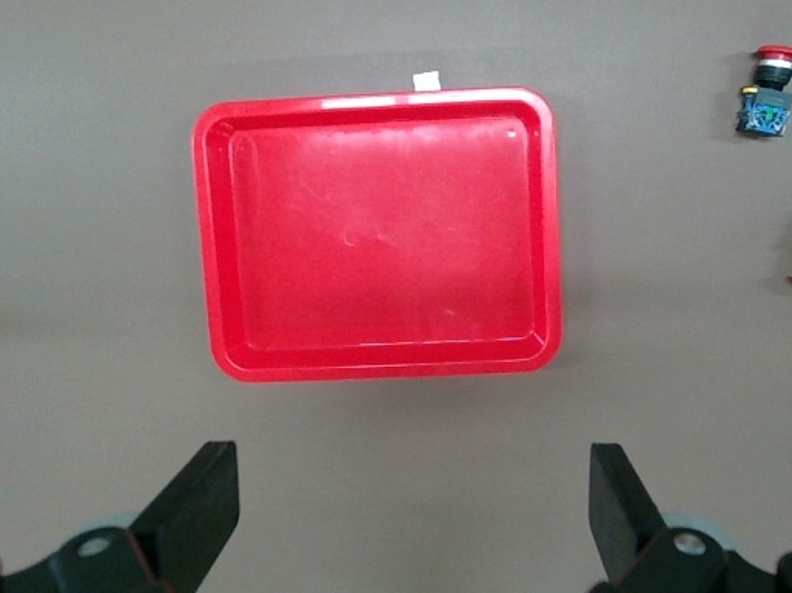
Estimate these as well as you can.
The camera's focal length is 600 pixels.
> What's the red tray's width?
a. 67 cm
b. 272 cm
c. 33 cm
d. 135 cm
c
